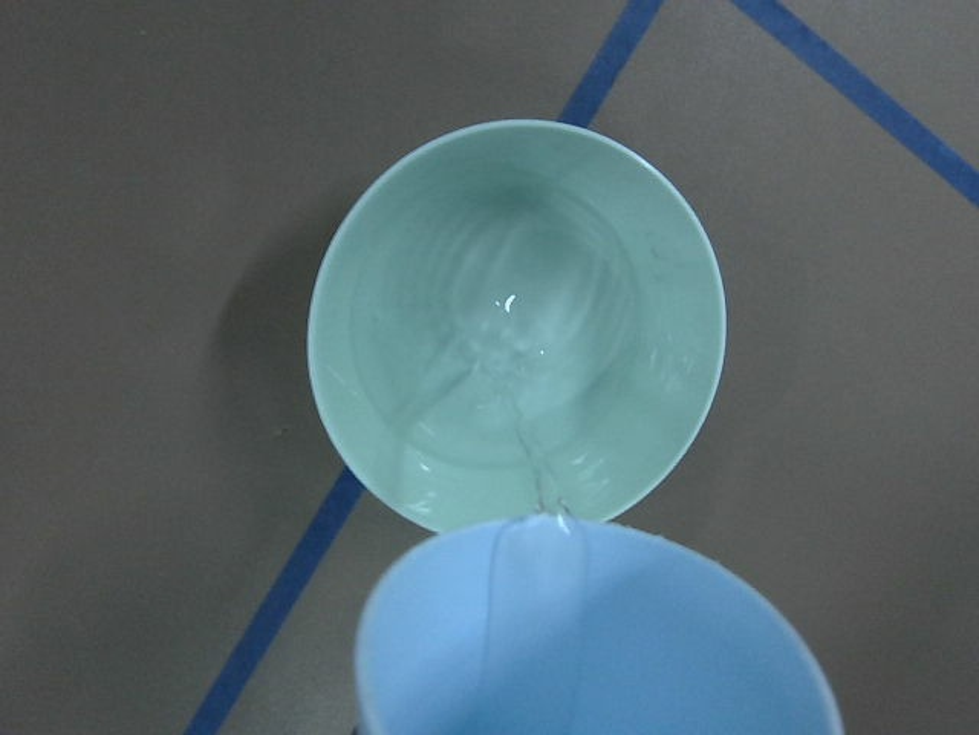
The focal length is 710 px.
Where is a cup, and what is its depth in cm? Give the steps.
Position in the image: (531, 627)
Endpoints: (360, 625), (790, 625)
Apparent size = 790 - 360 = 430 px
Physical size: about 9.6 cm
Depth = focal length * physical size / apparent size = 710 * 9.6 / 430 = 15.9 cm
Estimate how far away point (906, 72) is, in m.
0.251
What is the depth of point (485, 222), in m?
0.228
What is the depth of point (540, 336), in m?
0.240
